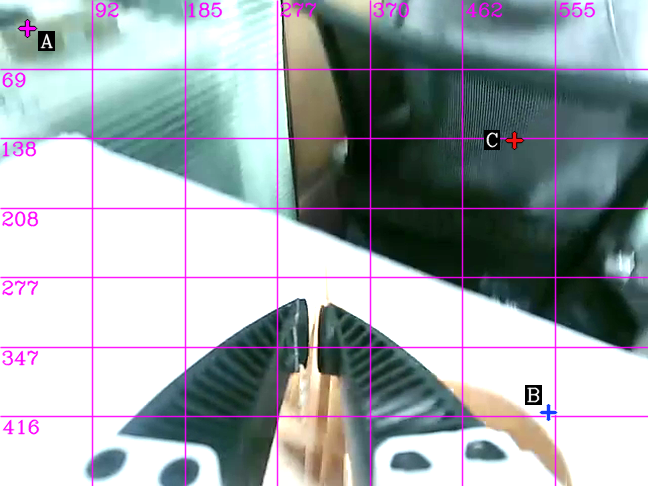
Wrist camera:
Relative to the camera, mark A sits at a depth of 71.5 cm.
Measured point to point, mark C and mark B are 39.0 cm apart.
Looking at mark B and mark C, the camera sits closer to mark B.
